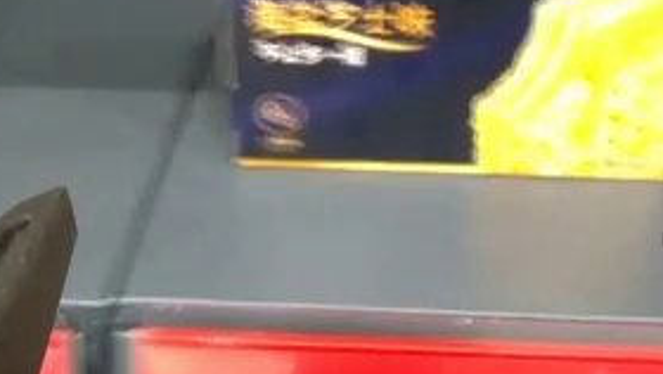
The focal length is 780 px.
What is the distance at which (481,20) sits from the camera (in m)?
0.275

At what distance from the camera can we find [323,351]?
0.238m

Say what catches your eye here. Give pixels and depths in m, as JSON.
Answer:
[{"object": "dark blue box", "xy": [493, 17], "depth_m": 0.275}]

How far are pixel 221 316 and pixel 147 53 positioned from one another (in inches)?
7.25

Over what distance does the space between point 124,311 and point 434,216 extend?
0.115 meters

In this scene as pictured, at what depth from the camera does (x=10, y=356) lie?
0.313ft

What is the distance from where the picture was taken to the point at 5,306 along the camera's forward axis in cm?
9.4

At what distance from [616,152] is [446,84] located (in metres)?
0.072

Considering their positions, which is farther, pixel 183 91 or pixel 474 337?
pixel 183 91

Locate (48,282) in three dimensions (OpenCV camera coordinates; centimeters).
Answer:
(-4.1, 1.4, 11.0)

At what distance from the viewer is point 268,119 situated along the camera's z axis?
0.983 feet

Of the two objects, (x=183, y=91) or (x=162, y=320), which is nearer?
(x=162, y=320)

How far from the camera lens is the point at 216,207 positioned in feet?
0.939

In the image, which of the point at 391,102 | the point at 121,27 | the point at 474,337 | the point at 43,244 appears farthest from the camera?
the point at 121,27

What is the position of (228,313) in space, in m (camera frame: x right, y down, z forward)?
(-0.032, 0.040, 0.243)

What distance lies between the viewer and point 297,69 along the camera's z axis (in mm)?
288

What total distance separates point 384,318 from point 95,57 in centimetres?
21.6

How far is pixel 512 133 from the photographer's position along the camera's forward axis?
299mm
